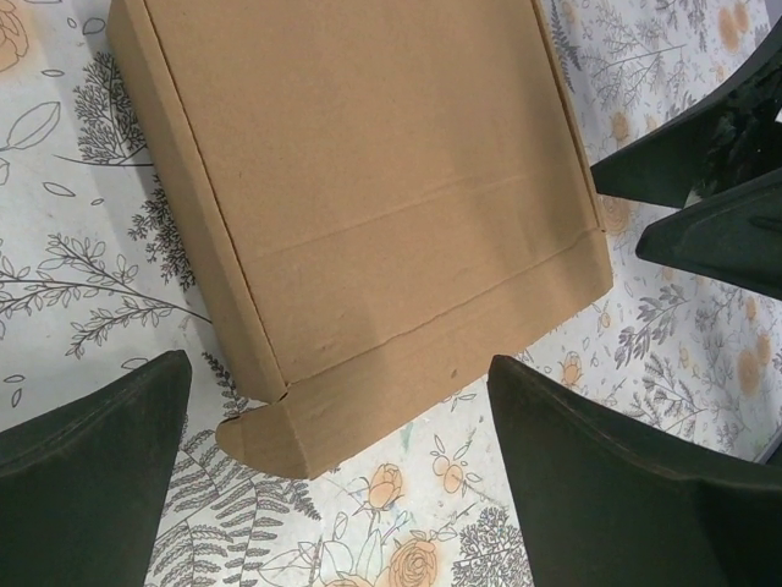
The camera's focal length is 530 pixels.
Query: Is the gripper lined up with the box at (363, 137) to within 0.042 m? Return a boolean.
Result: true
Query: How far ahead along the tool axis is the box at (363, 137) from the TCP, in m? Leave out the unit.
Result: 0.084
